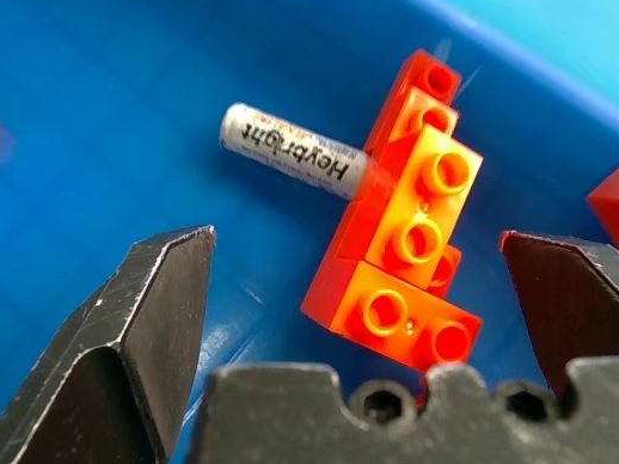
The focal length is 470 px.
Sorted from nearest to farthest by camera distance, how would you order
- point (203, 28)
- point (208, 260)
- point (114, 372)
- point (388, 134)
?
point (114, 372), point (208, 260), point (388, 134), point (203, 28)

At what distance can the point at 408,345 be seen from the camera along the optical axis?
0.379 ft

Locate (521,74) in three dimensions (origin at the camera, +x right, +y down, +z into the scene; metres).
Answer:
(0.066, -0.049, 0.144)

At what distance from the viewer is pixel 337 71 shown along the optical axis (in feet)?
0.536

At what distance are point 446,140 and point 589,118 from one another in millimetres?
54

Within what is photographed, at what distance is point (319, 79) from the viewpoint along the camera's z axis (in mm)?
164

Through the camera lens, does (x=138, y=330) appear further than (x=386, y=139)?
No

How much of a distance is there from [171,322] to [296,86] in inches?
4.41

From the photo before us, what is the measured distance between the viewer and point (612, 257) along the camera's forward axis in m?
0.075

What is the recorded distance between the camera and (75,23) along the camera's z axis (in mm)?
185

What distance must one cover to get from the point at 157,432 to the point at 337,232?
0.265ft

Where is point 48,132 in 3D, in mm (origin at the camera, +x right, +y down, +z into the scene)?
(-94, -36, 173)

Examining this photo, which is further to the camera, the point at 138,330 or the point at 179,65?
the point at 179,65

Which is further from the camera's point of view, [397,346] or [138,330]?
[397,346]

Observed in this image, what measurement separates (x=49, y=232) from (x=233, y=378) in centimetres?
13.4

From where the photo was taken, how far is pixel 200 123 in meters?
0.166

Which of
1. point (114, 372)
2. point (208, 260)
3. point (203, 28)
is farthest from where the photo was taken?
point (203, 28)

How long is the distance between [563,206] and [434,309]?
5.5cm

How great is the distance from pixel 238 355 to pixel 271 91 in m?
0.090

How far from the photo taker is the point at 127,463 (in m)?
0.066

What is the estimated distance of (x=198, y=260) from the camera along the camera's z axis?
0.094 meters

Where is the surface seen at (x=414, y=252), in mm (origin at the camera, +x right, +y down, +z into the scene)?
(26, 5, 116)

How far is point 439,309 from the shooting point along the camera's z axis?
118 mm
